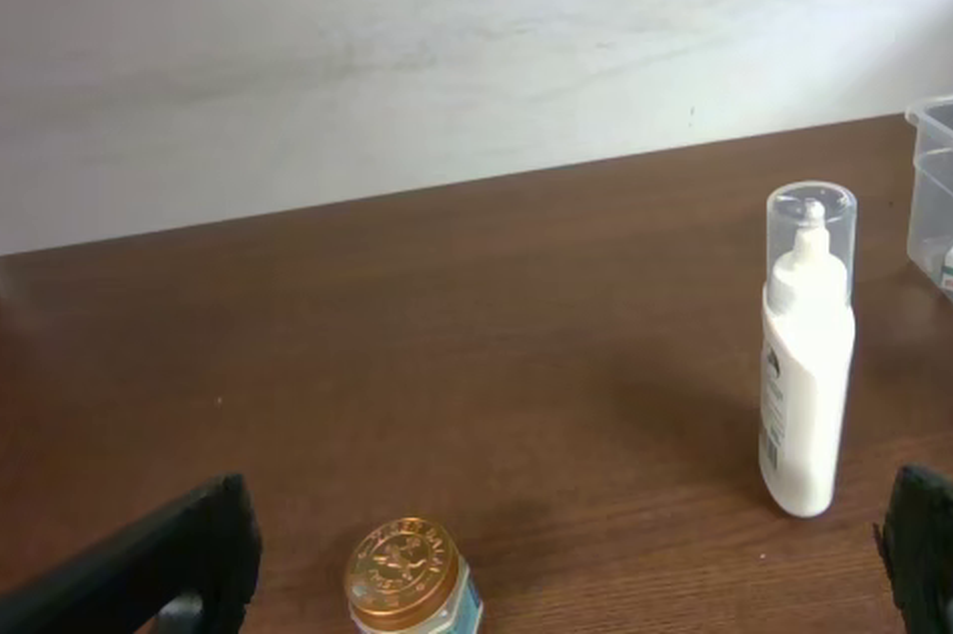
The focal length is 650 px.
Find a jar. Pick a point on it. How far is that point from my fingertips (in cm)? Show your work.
Where the fingertips would meet: pixel (568, 505), depth ~ 9.5 cm
Jar: pixel (407, 583), depth ~ 22.2 cm
Ahead = object depth - fingertip depth = 22.2 - 9.5 = 12.7 cm
Right of the fingertips ~ -5.7 cm
Down from the fingertips ~ 7.2 cm
Total distance = sqrt(ahead**2 + right**2 + down**2) = sqrt(12.7**2 + (-5.7)**2 + 7.2**2) = 15.7 cm
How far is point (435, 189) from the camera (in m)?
0.627
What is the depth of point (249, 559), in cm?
9.3
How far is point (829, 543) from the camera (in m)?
0.267
